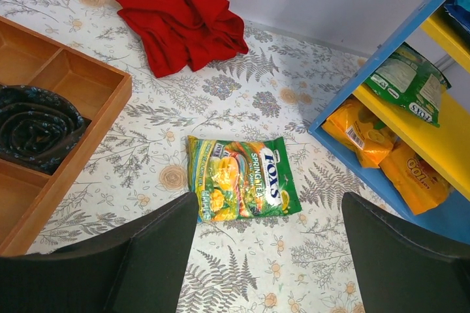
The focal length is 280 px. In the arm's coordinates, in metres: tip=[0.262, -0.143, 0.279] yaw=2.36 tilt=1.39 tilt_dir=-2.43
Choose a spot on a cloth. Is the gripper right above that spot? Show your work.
Cloth: pixel (40, 122)
Where the gripper would land: (188, 264)
Error right in the picture ≈ -0.198 m
Error up in the picture ≈ 0.141 m
Picture right, in the arm's axes = (cos(yaw), sin(yaw)) = (cos(2.36), sin(2.36)) = (-0.710, 0.704)
Picture up, in the arm's axes = (-sin(yaw), cos(yaw)) = (-0.704, -0.710)
Move = error right · picture right + error up · picture up = -0.198 · (-0.710, 0.704) + 0.141 · (-0.704, -0.710) = (0.041, -0.240) m
Target = tip + move = (0.262, -0.143) + (0.041, -0.240) = (0.303, -0.383) m
Length of the move = √(0.041² + (-0.240)²) = 0.243 m
Lined up (within 0.02 m)? 0.243 ≥ 0.02, so no
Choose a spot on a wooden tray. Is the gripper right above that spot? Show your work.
Wooden tray: pixel (29, 210)
Where the gripper would land: (188, 264)
Error right in the picture ≈ -0.171 m
Error up in the picture ≈ 0.035 m
Picture right, in the arm's axes = (cos(yaw), sin(yaw)) = (cos(2.36), sin(2.36)) = (-0.710, 0.704)
Picture up, in the arm's axes = (-sin(yaw), cos(yaw)) = (-0.704, -0.710)
Move = error right · picture right + error up · picture up = -0.171 · (-0.710, 0.704) + 0.035 · (-0.704, -0.710) = (0.097, -0.145) m
Target = tip + move = (0.262, -0.143) + (0.097, -0.145) = (0.359, -0.288) m
Length of the move = √(0.097² + (-0.145)²) = 0.174 m
Lined up (within 0.02 m)? 0.174 ≥ 0.02, so no
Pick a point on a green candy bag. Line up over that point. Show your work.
Green candy bag: pixel (407, 81)
Where the gripper would land: (188, 264)
Error right in the picture ≈ 0.285 m
Error up in the picture ≈ 0.281 m
Picture right, in the arm's axes = (cos(yaw), sin(yaw)) = (cos(2.36), sin(2.36)) = (-0.710, 0.704)
Picture up, in the arm's axes = (-sin(yaw), cos(yaw)) = (-0.704, -0.710)
Move = error right · picture right + error up · picture up = 0.285 · (-0.710, 0.704) + 0.281 · (-0.704, -0.710) = (-0.400, 0.001) m
Target = tip + move = (0.262, -0.143) + (-0.400, 0.001) = (-0.138, -0.142) m
Length of the move = √((-0.400)² + 0.001²) = 0.400 m
Already lined up (within 0.02 m)? 0.400 ≥ 0.02, so no
